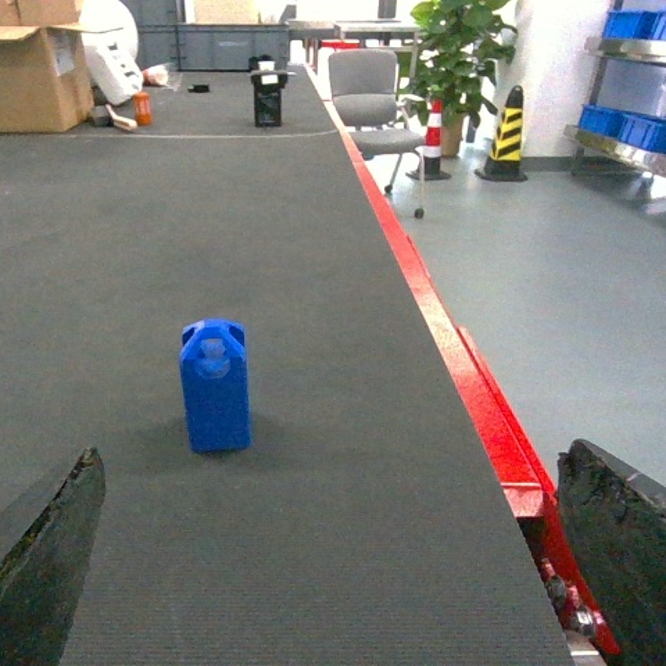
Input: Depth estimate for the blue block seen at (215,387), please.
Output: 38.5 cm.
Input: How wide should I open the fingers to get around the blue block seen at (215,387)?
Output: 4.5 cm.
